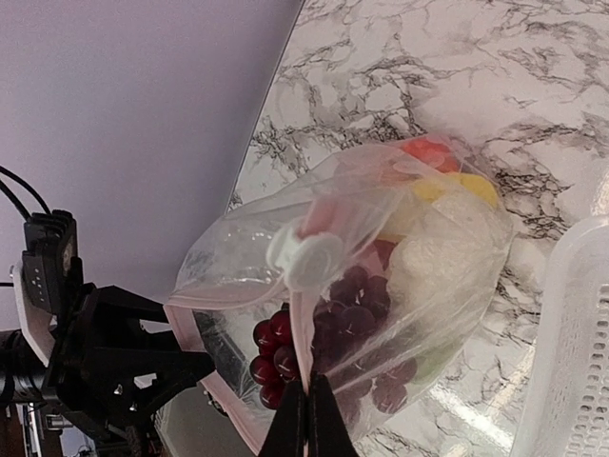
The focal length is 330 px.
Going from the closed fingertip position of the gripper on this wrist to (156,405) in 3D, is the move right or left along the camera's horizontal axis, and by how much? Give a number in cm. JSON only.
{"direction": "left", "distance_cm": 9.4}

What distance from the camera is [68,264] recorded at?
0.159 m

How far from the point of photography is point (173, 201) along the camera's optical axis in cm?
62.5

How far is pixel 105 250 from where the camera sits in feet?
1.875

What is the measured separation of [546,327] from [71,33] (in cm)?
69.1

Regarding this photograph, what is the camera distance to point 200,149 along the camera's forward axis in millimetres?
617

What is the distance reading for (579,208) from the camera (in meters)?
0.214

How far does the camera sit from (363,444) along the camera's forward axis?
0.343 m

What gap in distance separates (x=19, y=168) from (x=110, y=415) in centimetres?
49.2

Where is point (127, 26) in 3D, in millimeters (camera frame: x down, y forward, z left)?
(-345, 442, 293)

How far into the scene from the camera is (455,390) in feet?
0.913

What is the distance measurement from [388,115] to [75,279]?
0.368 m

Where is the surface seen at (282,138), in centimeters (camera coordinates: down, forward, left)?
(-14.5, 53.0, 2.4)

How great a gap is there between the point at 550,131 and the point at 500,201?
0.086 meters

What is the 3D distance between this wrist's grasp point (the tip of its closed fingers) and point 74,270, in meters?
0.164

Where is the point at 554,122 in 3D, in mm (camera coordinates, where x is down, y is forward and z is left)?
(-98, 233, -243)

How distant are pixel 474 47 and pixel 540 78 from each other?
88mm

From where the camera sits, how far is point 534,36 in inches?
9.54

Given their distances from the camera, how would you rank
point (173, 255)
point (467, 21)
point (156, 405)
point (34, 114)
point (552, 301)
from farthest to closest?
1. point (173, 255)
2. point (34, 114)
3. point (467, 21)
4. point (156, 405)
5. point (552, 301)

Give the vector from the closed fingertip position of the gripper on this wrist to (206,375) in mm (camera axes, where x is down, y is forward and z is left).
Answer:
(43, 95, 59)

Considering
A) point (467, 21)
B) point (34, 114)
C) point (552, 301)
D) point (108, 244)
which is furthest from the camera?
point (108, 244)

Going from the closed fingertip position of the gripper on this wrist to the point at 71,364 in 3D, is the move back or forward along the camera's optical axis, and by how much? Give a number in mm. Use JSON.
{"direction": "forward", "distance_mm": 54}

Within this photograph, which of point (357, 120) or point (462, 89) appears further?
point (357, 120)

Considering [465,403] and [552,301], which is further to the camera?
[465,403]

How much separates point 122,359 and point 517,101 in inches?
15.45

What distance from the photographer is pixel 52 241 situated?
133mm

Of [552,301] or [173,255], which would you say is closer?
[552,301]
